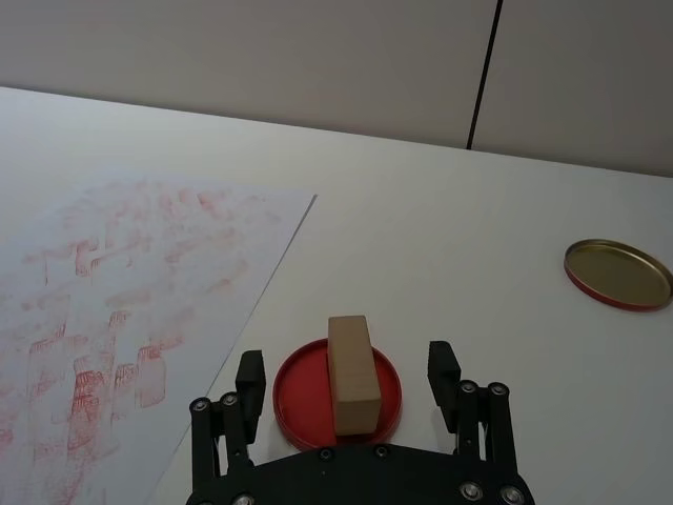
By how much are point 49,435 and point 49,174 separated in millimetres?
278

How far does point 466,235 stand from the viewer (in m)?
0.326

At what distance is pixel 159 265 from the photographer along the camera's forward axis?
0.294 meters

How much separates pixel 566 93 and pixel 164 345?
39.3 cm

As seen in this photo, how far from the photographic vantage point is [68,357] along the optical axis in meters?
0.234

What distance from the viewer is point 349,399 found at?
16.9 centimetres

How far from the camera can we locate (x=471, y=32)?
364mm

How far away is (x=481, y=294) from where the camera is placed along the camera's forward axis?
0.916 ft

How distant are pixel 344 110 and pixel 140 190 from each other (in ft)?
0.730

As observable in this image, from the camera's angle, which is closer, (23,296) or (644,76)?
(23,296)

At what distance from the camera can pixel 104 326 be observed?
0.824 feet

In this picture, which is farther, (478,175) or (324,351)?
(478,175)

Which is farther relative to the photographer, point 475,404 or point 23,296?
point 23,296

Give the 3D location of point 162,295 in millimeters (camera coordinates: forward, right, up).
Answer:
(273, -114, -28)

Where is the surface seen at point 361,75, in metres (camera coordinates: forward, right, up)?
(0.416, 0.027, 0.179)

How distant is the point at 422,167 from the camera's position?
0.400 m

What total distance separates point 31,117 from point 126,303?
0.360 meters
